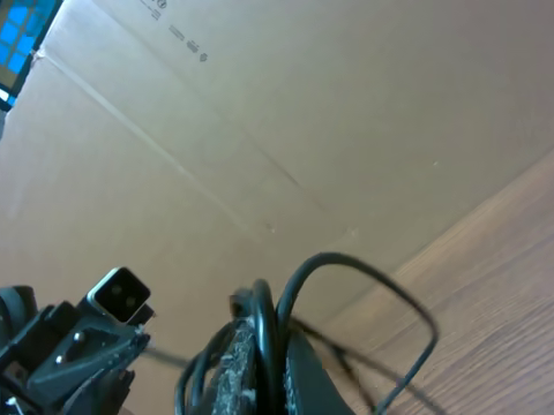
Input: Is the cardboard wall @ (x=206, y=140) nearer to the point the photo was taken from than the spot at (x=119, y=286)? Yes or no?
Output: No.
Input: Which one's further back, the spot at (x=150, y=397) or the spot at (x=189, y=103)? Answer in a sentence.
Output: Of the spot at (x=150, y=397) and the spot at (x=189, y=103), the one sitting further away is the spot at (x=150, y=397).
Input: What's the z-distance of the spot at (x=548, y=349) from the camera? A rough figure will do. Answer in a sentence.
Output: From the viewpoint of this photo, the spot at (x=548, y=349) is 0.37 m away.
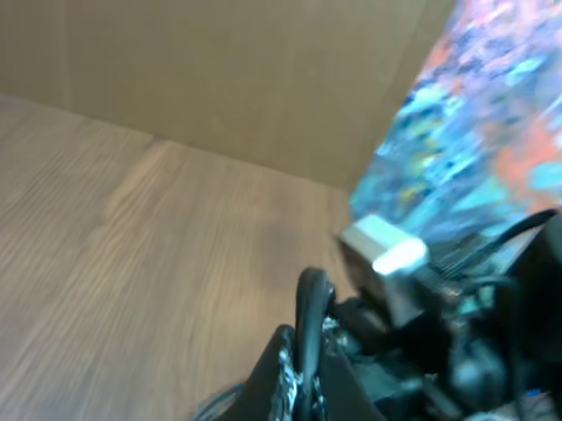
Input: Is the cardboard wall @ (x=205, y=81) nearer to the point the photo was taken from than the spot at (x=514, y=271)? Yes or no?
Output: No.
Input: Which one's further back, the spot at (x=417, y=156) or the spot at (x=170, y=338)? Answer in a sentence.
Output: Of the spot at (x=417, y=156) and the spot at (x=170, y=338), the one sitting further away is the spot at (x=417, y=156).
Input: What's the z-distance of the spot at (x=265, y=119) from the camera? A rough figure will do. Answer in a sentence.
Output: From the viewpoint of this photo, the spot at (x=265, y=119) is 0.75 m away.
